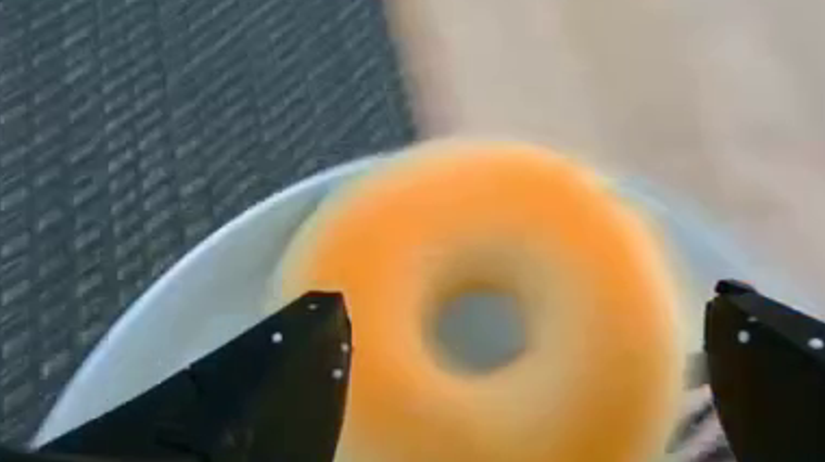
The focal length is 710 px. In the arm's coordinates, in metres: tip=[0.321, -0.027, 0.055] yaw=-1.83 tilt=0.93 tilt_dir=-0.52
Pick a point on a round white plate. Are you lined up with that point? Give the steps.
Round white plate: pixel (198, 306)
Spot straight below the gripper: (468, 360)
Error right in the image ~ -0.050 m
Error up in the image ~ 0.014 m
Image right, in the arm's axes = (cos(yaw), sin(yaw)) = (cos(-1.83), sin(-1.83)) = (-0.256, -0.967)
Image up, in the arm's axes = (-sin(yaw), cos(yaw)) = (0.967, -0.256)
Move = error right * image right + error up * image up = -0.050 * (-0.256, -0.967) + 0.014 * (0.967, -0.256) = (0.026, 0.045) m
Goal = tip + move = (0.321, -0.027) + (0.026, 0.045) = (0.347, 0.018) m
Length of the move = sqrt(0.026**2 + 0.045**2) = 0.052 m
Lined up (within 0.02 m)? 0.052 >= 0.02, so no
